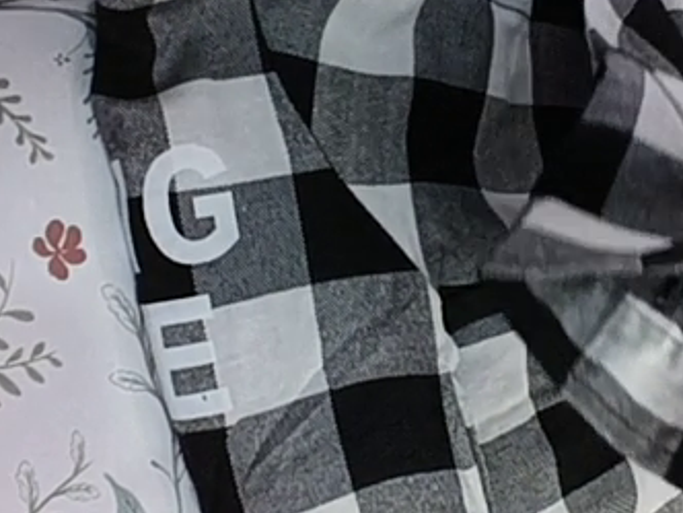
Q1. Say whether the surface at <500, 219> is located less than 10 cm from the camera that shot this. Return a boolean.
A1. False

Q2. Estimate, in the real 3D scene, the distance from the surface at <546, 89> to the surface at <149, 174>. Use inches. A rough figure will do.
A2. About 6 in.

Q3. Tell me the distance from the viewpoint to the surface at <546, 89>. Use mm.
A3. About 260 mm.

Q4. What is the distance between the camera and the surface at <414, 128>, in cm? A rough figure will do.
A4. About 23 cm.

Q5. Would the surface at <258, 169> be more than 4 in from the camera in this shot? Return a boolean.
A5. True

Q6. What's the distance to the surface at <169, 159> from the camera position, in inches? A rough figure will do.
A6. About 8 in.

